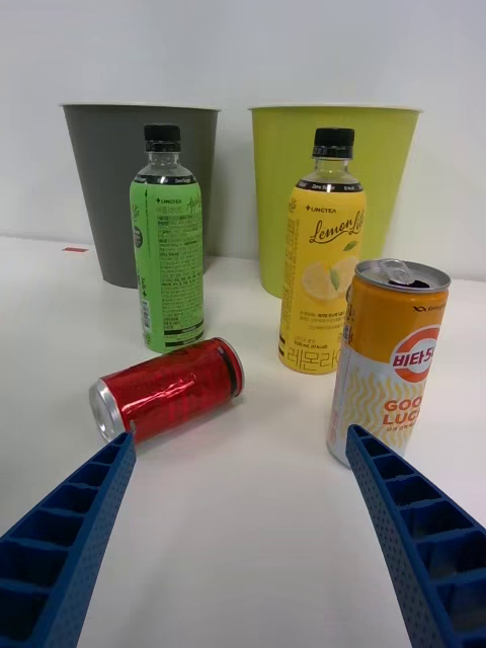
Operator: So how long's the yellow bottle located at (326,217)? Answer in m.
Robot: 0.204 m
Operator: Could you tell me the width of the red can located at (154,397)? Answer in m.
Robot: 0.050 m
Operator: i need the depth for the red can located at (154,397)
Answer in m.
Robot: 0.264 m
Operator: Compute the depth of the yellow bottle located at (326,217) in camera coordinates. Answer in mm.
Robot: 302 mm
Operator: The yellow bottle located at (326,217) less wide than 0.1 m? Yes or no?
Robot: yes
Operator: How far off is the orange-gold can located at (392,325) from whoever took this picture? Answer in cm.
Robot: 21.1 cm
